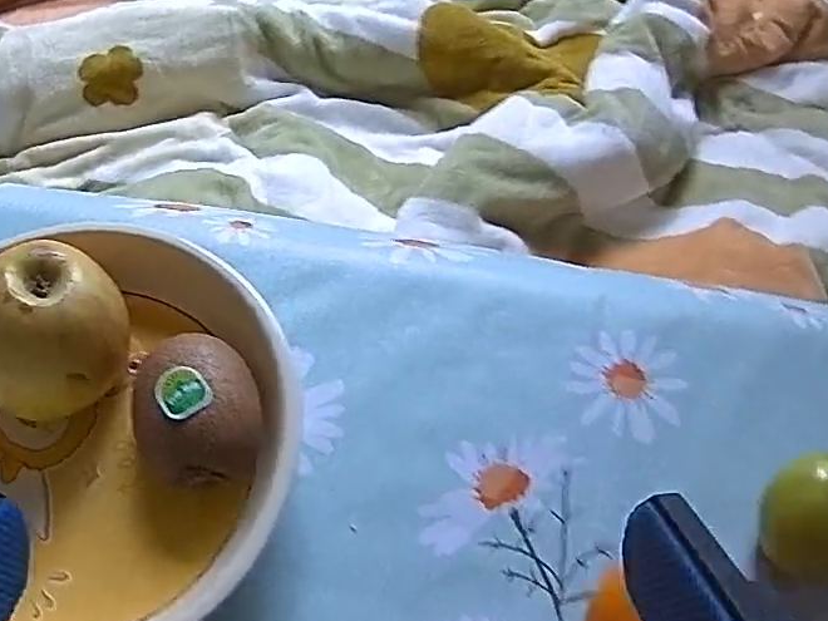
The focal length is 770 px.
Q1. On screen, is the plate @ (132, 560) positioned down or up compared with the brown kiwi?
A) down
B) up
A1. A

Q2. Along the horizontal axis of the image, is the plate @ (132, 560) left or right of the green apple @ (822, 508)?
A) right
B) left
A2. B

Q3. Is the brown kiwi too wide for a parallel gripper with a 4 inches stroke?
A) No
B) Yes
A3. A

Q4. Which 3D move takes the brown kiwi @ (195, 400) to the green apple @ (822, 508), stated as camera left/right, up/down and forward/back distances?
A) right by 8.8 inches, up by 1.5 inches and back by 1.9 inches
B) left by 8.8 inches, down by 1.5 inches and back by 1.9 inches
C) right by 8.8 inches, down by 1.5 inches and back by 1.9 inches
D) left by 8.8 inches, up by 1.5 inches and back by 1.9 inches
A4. C

